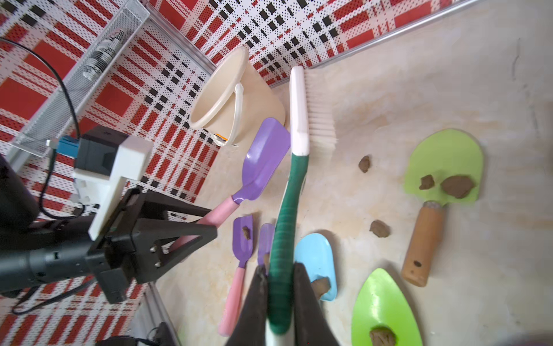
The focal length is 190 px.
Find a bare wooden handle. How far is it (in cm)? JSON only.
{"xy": [425, 238], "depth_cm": 20.9}
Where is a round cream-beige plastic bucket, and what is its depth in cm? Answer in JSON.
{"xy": [237, 100], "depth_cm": 39.0}
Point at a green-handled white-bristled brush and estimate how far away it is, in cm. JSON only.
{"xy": [312, 121], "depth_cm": 12.8}
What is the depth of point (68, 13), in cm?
50.2
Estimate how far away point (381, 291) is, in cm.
22.5
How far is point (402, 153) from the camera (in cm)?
29.2
